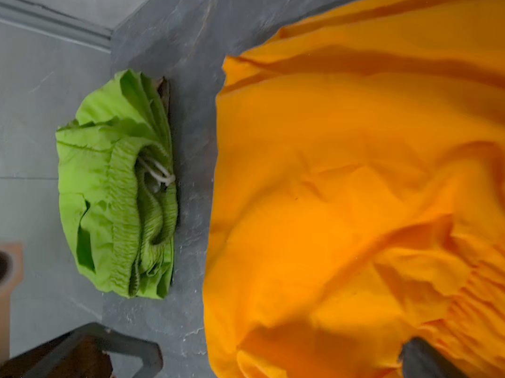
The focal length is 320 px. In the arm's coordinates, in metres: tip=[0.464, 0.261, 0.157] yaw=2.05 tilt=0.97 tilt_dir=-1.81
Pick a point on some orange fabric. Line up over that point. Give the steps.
Orange fabric: pixel (402, 179)
Spot straight below the gripper: (395, 286)
Offset right in the image ≈ 0.006 m
Offset up in the image ≈ 0.053 m
Image right, in the arm's axes = (cos(yaw), sin(yaw)) = (cos(2.05), sin(2.05)) = (-0.461, 0.887)
Image up, in the arm's axes = (-sin(yaw), cos(yaw)) = (-0.887, -0.461)
Move = offset right × image right + offset up × image up = 0.006 × (-0.461, 0.887) + 0.053 × (-0.887, -0.461) = (-0.050, -0.019) m
Target = tip + move = (0.464, 0.261) + (-0.050, -0.019) = (0.414, 0.242) m
Length of the move = √((-0.050)² + (-0.019)²) = 0.053 m
Lined up to begin with (within 0.02 m)? 0.053 ≥ 0.02, so no
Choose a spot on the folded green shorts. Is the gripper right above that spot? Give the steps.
Folded green shorts: pixel (119, 189)
Spot straight below the gripper: (395, 286)
Offset right in the image ≈ -0.324 m
Offset up in the image ≈ 0.060 m
Image right, in the arm's axes = (cos(yaw), sin(yaw)) = (cos(2.05), sin(2.05)) = (-0.461, 0.887)
Image up, in the arm's axes = (-sin(yaw), cos(yaw)) = (-0.887, -0.461)
Move = offset right × image right + offset up × image up = -0.324 × (-0.461, 0.887) + 0.060 × (-0.887, -0.461) = (0.096, -0.315) m
Target = tip + move = (0.464, 0.261) + (0.096, -0.315) = (0.560, -0.054) m
Length of the move = √(0.096² + (-0.315)²) = 0.329 m
Lined up (within 0.02 m)? 0.329 ≥ 0.02, so no
